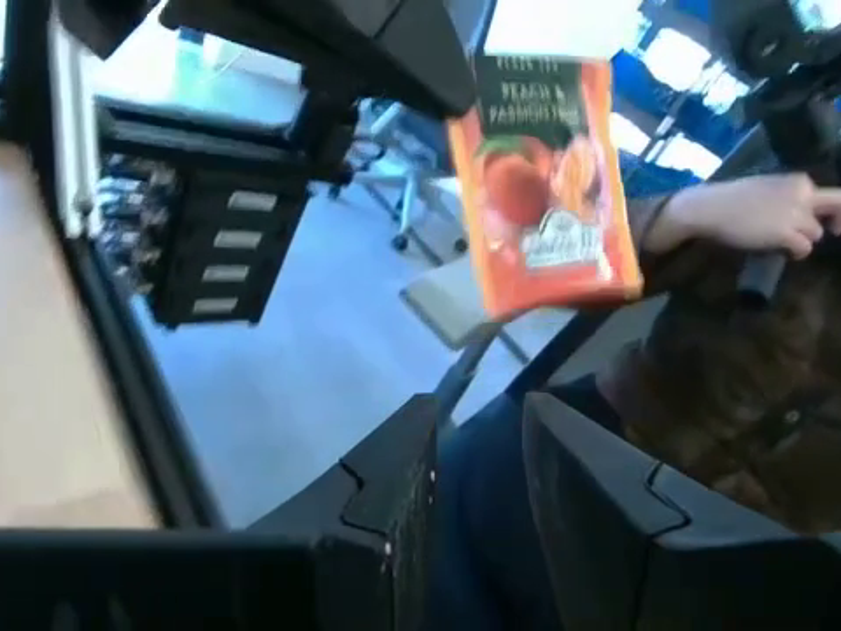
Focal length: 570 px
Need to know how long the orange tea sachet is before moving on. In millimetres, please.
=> 77
